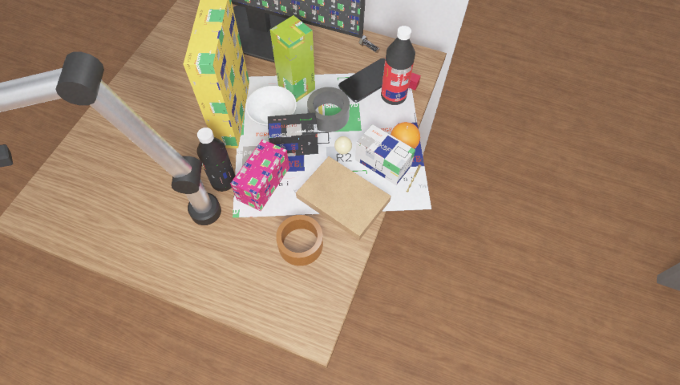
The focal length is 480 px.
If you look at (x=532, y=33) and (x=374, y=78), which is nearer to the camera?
(x=374, y=78)

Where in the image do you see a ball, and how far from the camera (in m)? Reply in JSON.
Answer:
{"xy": [343, 145], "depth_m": 1.125}

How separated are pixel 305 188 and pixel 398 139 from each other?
0.237 meters

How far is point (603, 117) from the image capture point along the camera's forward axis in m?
2.262

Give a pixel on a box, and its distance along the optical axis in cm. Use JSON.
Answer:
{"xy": [384, 154], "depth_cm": 107.0}

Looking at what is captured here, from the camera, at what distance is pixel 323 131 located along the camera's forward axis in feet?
3.899

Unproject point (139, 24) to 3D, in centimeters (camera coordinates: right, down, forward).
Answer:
(-105.9, -88.6, 252.5)

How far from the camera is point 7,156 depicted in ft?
2.867

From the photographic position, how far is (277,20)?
1.367 meters

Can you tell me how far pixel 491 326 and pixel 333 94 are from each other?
1109 mm

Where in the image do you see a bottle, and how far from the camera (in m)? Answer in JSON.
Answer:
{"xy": [215, 160], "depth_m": 0.996}

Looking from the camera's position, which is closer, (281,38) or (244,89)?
(281,38)

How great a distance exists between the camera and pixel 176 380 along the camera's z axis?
66.08 inches

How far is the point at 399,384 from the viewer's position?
1.681 m

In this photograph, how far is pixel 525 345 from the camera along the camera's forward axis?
5.744 ft

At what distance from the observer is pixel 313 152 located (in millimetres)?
1152

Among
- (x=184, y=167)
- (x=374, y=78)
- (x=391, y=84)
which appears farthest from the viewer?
(x=374, y=78)

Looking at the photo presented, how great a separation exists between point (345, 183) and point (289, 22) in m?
0.389

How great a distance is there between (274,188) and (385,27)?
707 mm

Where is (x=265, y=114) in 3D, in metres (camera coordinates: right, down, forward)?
(-0.187, -0.198, 1.210)
